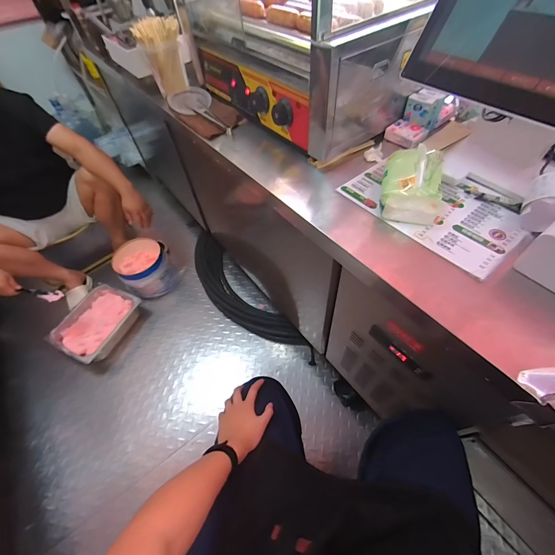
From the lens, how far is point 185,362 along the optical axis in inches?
46.39

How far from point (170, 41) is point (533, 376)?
103.9 centimetres

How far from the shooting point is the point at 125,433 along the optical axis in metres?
1.033

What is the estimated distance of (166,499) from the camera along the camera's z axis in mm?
326

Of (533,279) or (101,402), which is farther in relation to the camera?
(101,402)

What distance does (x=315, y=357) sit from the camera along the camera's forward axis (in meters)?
1.141

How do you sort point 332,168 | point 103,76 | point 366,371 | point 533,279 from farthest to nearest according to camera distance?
1. point 103,76
2. point 366,371
3. point 332,168
4. point 533,279

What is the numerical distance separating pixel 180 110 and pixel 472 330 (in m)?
0.858

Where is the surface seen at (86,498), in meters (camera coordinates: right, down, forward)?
(-0.638, 0.736, 0.926)

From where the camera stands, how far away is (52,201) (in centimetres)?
124.3

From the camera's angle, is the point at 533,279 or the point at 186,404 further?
the point at 186,404

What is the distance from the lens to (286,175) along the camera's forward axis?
70.9 cm

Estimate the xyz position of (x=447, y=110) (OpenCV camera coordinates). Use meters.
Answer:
(0.413, -0.404, 0.673)

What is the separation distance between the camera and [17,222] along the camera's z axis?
1175 millimetres

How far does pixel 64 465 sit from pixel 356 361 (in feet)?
3.590

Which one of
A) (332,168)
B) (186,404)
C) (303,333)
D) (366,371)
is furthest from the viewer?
(303,333)

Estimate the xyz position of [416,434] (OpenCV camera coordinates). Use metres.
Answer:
(0.263, 0.297, 0.526)

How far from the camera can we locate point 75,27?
1252 millimetres

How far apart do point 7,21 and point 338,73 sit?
7.135 ft

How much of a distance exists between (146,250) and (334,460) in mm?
1208

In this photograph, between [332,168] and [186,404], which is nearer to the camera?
[332,168]

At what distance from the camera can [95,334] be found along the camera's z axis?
1.209 m

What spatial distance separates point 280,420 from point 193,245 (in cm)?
119.4
